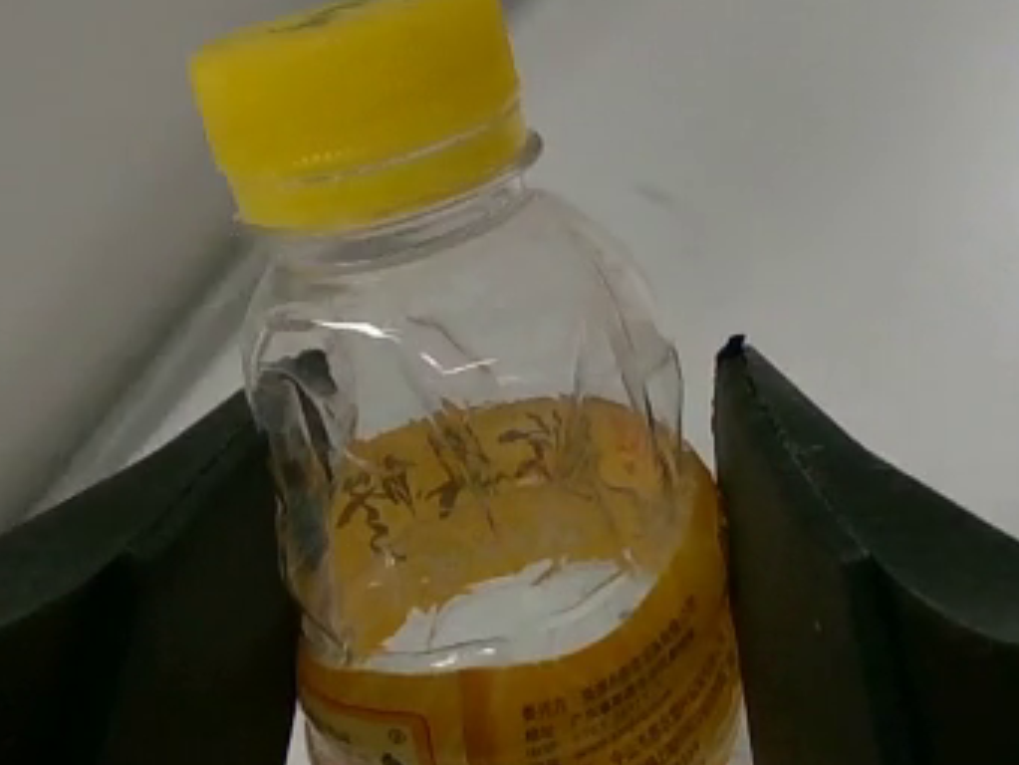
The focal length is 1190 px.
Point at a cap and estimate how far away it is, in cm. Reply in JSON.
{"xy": [354, 115], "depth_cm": 10.8}
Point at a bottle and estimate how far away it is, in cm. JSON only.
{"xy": [518, 676], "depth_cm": 10.7}
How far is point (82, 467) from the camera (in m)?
0.79
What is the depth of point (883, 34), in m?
0.44
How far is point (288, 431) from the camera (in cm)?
11.6
